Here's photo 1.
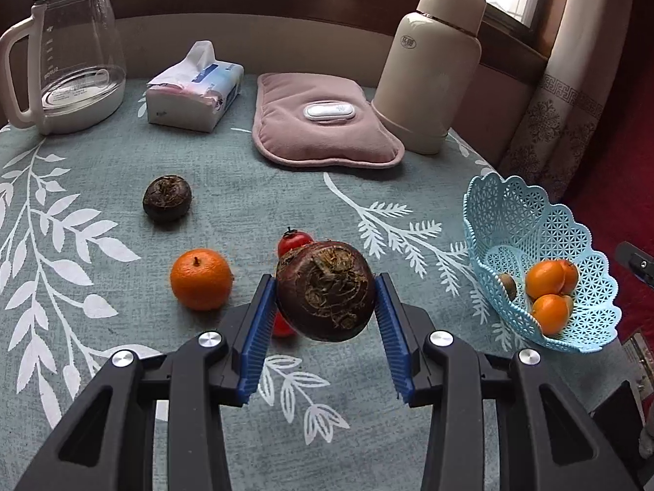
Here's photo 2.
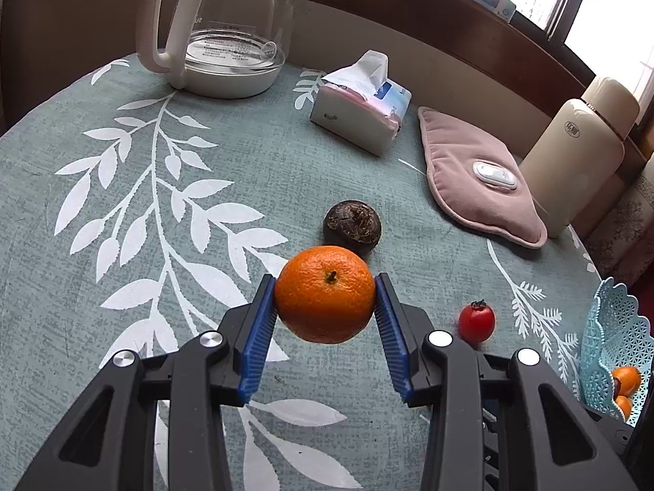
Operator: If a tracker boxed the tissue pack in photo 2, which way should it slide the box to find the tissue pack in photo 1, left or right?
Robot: Left.
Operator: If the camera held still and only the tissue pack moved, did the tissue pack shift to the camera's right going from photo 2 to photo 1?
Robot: No.
